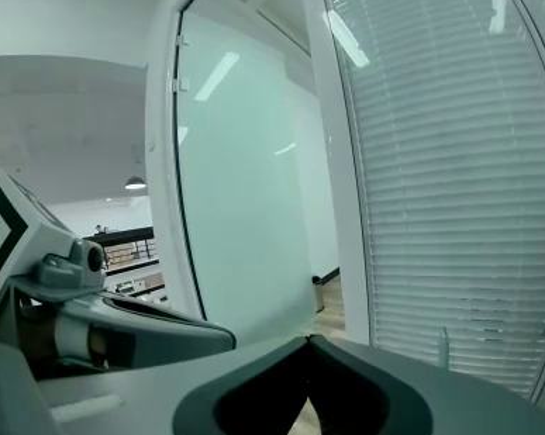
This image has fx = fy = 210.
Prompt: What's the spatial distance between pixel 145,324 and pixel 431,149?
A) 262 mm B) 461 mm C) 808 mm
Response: B) 461 mm

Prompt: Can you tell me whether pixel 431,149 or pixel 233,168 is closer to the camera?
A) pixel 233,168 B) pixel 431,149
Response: B) pixel 431,149

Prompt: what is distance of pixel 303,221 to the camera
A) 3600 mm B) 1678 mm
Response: B) 1678 mm

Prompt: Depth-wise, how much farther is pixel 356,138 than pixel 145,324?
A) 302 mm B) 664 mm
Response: A) 302 mm

